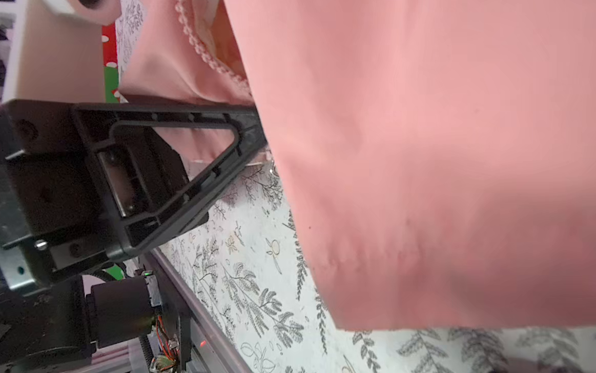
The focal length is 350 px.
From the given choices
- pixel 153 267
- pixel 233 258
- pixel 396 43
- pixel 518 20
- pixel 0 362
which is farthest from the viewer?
pixel 153 267

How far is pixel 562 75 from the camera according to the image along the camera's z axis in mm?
61

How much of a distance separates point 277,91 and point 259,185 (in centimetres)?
10.3

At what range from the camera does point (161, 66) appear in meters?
0.155

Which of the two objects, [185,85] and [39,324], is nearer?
[185,85]

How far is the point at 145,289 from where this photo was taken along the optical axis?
1.315 feet

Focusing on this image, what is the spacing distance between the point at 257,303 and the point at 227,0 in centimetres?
16.1

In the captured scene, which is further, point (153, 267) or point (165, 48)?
point (153, 267)

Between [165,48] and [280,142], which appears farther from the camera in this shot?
[165,48]

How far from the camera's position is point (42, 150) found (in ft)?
0.478

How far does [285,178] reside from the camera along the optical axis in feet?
0.362

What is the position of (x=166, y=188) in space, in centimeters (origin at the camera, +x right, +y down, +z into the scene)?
(-6.2, 0.1, 17.7)

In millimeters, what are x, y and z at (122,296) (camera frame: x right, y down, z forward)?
(-179, 109, 387)

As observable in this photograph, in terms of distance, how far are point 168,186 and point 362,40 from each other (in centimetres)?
12.4

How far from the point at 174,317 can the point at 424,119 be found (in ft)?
1.100

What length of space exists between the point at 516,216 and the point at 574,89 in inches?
1.04

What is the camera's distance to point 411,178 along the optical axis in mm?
87

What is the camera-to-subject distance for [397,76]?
0.284 feet

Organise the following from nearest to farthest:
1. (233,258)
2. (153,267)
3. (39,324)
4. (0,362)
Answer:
(233,258) → (0,362) → (39,324) → (153,267)

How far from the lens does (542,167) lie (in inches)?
2.58

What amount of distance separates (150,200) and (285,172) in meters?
0.085

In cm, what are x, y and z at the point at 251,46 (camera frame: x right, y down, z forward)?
(-1.3, -3.8, 10.6)

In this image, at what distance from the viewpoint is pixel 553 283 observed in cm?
6.8
